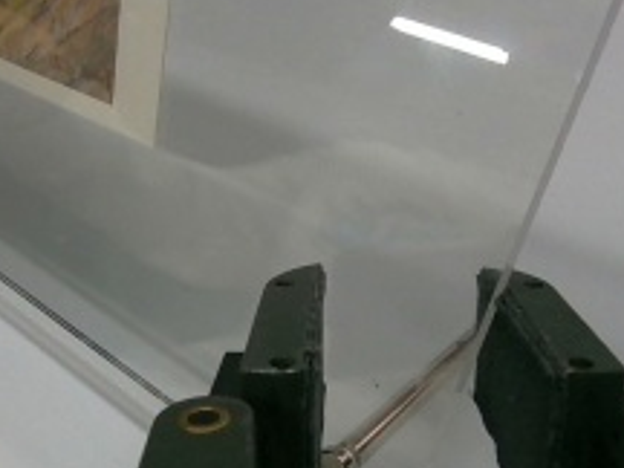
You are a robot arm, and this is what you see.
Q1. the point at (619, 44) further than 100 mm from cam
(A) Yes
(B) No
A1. (A) Yes

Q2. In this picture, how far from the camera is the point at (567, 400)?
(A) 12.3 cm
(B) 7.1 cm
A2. (B) 7.1 cm

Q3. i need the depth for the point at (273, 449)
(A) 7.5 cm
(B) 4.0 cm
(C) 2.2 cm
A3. (A) 7.5 cm

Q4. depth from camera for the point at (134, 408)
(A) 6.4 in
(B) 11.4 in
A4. (A) 6.4 in

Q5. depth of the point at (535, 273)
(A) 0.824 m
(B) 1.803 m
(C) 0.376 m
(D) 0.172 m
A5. (D) 0.172 m

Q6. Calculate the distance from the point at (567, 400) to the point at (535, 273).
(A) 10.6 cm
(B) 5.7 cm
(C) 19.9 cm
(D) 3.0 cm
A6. (A) 10.6 cm

